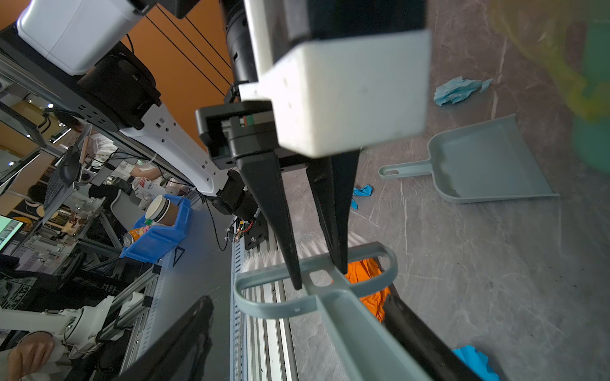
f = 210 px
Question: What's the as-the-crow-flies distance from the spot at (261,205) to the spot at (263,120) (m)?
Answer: Around 0.041 m.

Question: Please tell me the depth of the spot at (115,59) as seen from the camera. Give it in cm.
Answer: That's 29.7 cm.

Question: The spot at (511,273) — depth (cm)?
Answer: It's 23.4 cm away.

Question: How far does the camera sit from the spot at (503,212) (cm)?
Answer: Estimated at 26.5 cm.

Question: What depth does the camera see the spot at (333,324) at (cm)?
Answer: Roughly 8.5 cm.

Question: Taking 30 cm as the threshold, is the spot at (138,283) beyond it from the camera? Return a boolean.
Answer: True

